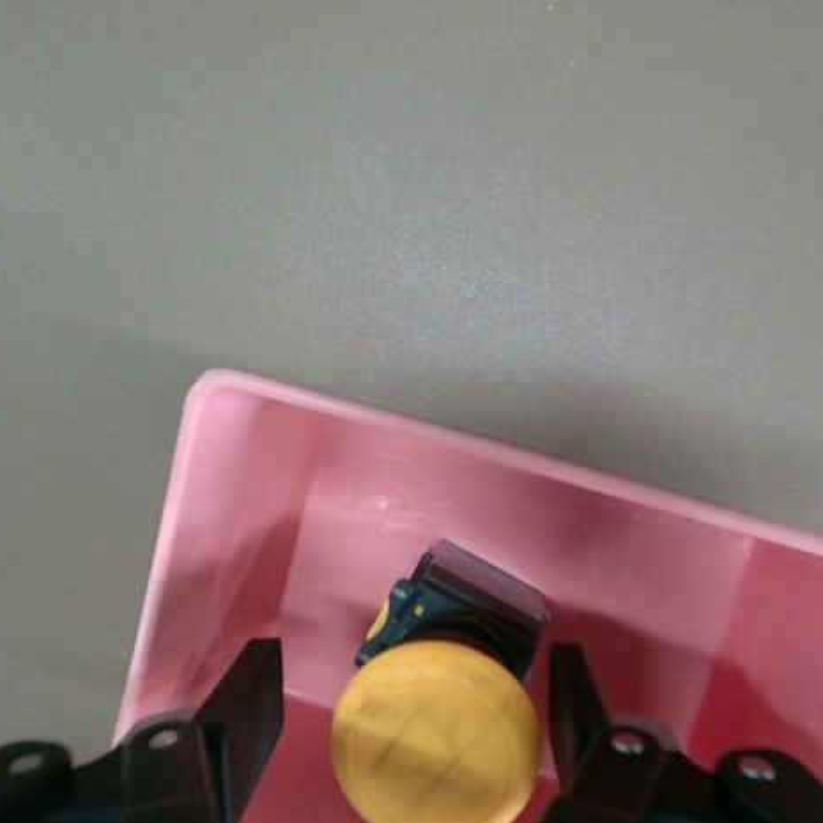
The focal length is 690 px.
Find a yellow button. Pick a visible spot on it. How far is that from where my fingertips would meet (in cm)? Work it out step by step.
Where the fingertips would meet: at (419, 676), depth ≈ 16.4 cm
Yellow button: at (434, 735), depth ≈ 11.9 cm
Forward = object depth − fingertip depth = 11.9 − 16.4 = -4.5 cm
Right of the fingertips ≈ 0.6 cm
Down from the fingertips ≈ -0.6 cm
Straight-line distance = √(forward² + right² + down²) = √((-4.5)² + 0.6² + (-0.6)²) = 4.6 cm
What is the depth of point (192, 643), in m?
0.154
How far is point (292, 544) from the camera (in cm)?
20.1
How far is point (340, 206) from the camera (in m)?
0.195
